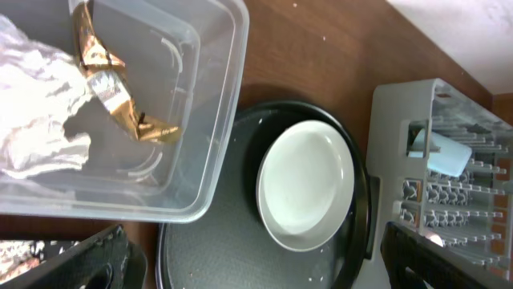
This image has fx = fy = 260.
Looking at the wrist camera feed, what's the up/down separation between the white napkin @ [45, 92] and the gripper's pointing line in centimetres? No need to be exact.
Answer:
up by 2 centimetres
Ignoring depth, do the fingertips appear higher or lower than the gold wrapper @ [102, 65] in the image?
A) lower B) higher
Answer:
A) lower
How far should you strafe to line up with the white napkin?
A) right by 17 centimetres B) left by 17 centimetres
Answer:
B) left by 17 centimetres
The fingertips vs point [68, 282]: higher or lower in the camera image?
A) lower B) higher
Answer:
B) higher
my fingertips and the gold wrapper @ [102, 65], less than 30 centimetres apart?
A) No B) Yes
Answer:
B) Yes
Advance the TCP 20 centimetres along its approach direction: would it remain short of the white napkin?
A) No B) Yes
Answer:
A) No
